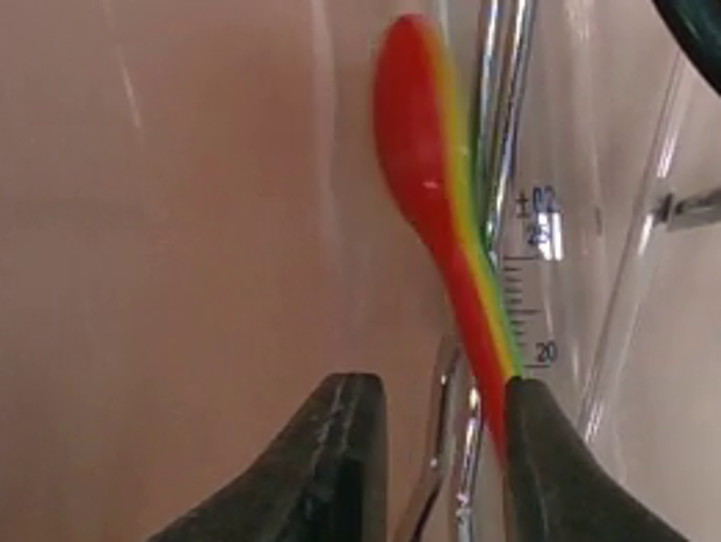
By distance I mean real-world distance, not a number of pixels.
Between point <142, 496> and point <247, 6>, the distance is 69 mm.
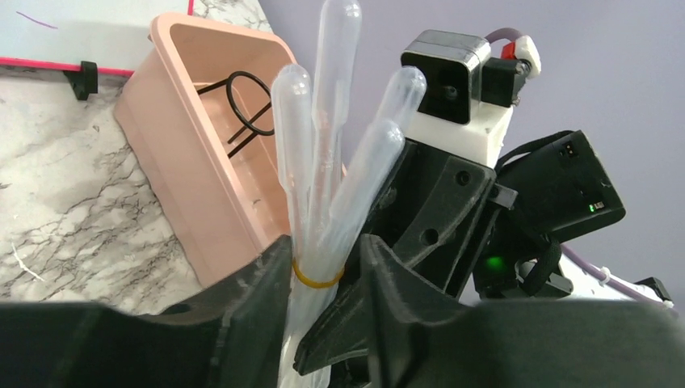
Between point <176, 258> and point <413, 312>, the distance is 394 mm.
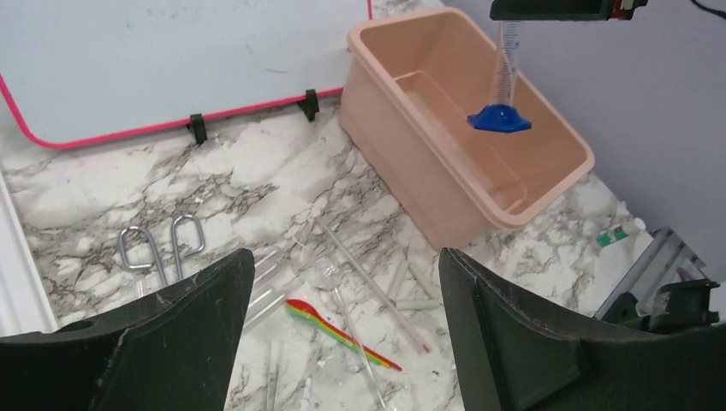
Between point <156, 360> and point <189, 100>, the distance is 410 mm.
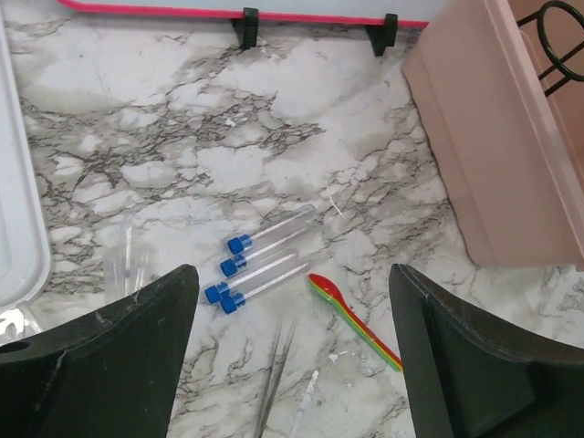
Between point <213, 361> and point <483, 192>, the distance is 280 mm.
